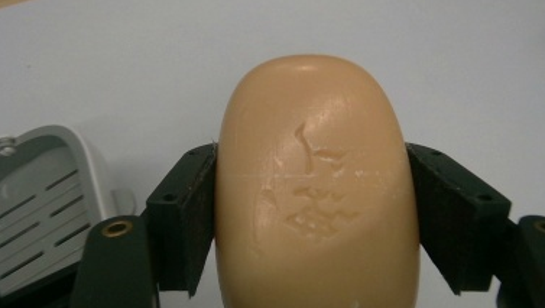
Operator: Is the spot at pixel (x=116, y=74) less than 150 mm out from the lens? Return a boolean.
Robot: false
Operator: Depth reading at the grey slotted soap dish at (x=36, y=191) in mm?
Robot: 169
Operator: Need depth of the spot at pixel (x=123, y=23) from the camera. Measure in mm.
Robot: 281
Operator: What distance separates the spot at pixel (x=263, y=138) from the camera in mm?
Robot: 81
